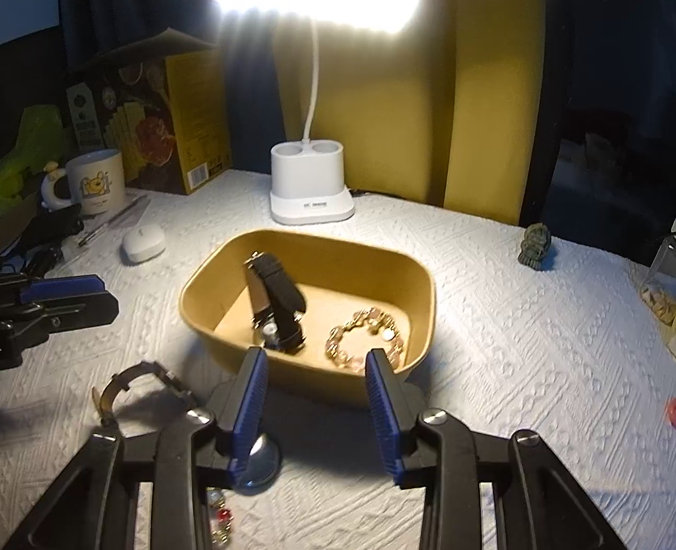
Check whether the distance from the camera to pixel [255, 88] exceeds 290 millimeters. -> Yes.
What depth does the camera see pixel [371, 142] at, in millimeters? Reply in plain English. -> The camera is separated from pixel [371, 142] by 398 millimeters.
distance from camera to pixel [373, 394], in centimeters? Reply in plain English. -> The range from the camera to pixel [373, 394] is 10.3 centimeters.
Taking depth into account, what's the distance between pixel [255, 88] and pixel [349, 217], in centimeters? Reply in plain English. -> The straight-line distance between pixel [255, 88] and pixel [349, 217] is 26.5 centimeters.
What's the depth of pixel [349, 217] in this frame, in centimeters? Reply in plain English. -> Measured from the camera, pixel [349, 217] is 39.0 centimeters away.
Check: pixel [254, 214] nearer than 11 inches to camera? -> No.
